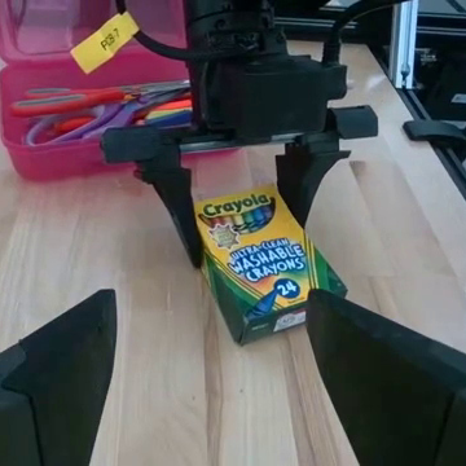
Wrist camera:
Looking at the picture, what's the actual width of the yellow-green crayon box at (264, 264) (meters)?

0.073 meters

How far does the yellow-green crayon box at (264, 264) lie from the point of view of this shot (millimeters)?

269 millimeters

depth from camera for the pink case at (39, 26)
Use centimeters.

42.5 centimeters

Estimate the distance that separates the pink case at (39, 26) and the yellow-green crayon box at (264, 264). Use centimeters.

34.3 centimeters

